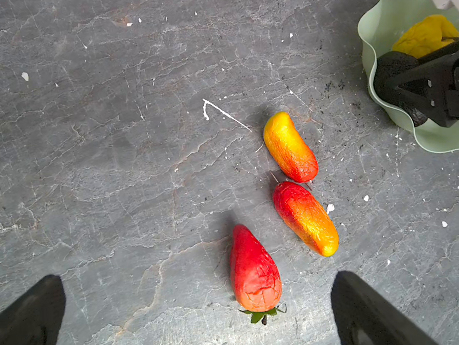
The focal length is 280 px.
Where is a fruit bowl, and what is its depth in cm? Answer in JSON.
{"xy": [403, 6], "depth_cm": 37.5}
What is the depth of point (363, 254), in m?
0.328
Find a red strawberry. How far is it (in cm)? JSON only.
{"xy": [254, 268], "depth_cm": 26.0}
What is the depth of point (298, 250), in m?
0.317
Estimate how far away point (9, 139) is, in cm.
28.9
